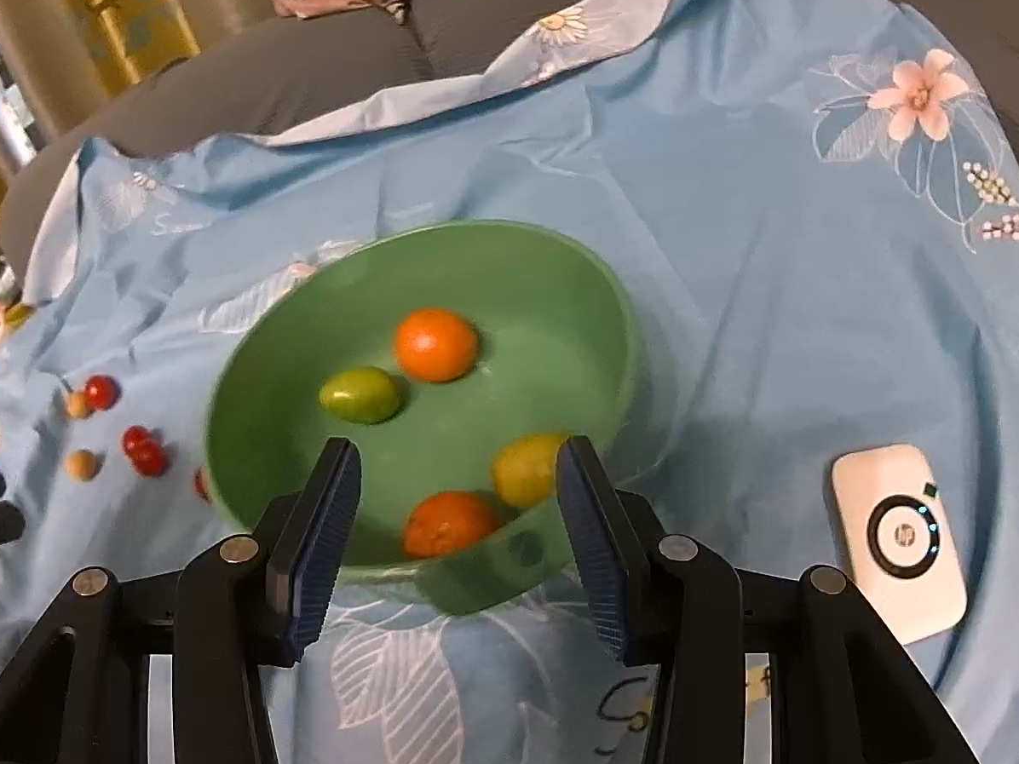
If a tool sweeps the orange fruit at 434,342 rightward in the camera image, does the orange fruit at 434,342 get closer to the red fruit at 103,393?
no
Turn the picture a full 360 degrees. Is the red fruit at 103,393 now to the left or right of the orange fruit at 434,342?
left
